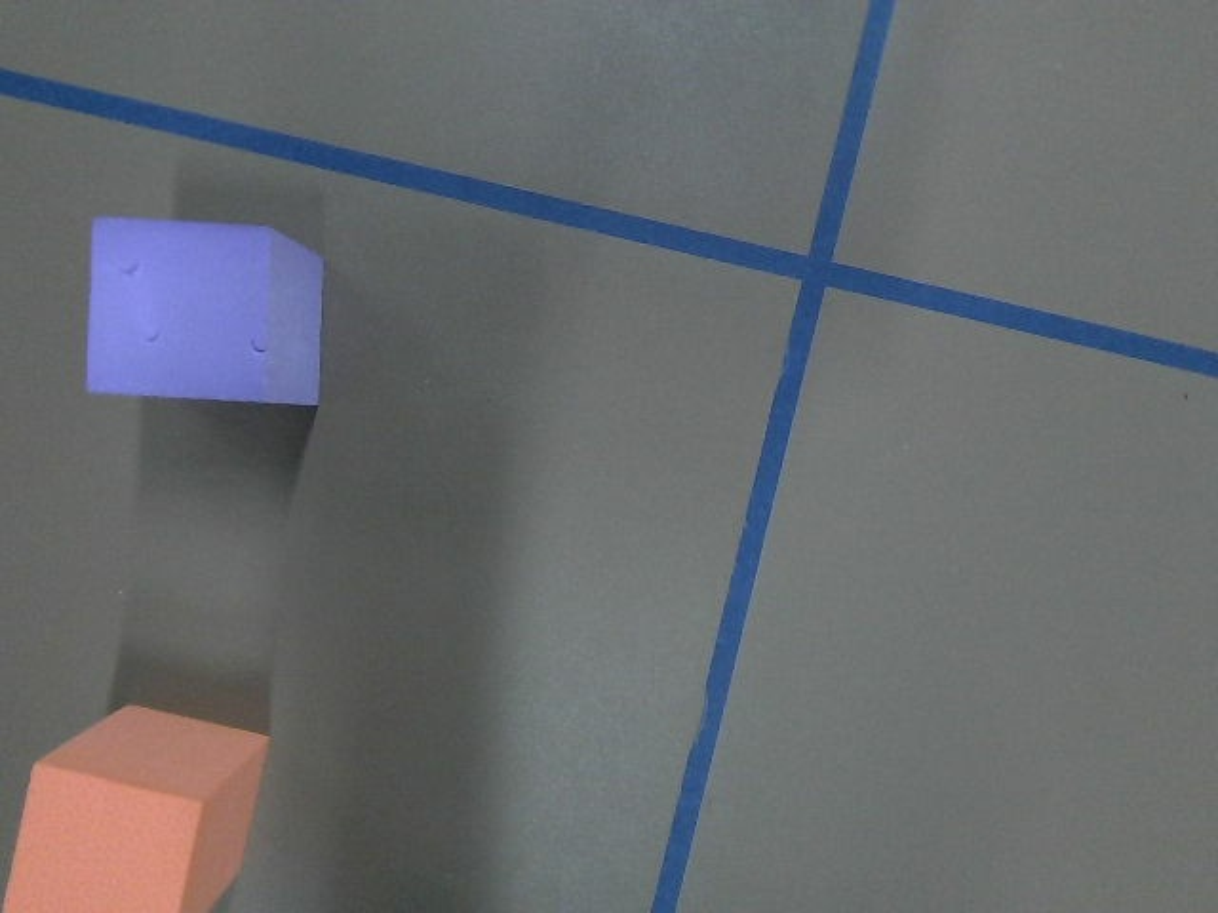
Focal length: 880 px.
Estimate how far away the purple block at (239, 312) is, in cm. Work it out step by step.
True span ≈ 8.1 cm
Opposite edges: (91, 304), (321, 317)
Span in the image = √((321 − 91)² + (317 − 304)²) = 230 px
Depth = focal length × true span ÷ span in the image = 880 × 8.1 ÷ 230 = 31.0 cm
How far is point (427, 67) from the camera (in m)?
0.36
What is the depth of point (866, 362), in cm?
36.5
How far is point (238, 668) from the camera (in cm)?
36.6
